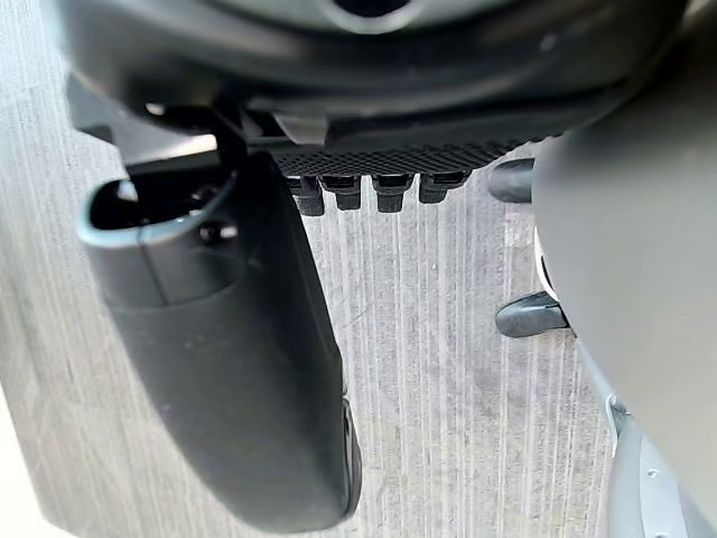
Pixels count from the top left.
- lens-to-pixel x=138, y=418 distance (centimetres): 108.9
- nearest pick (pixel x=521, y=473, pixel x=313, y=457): pixel x=313, y=457
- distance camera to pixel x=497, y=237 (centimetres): 60.9
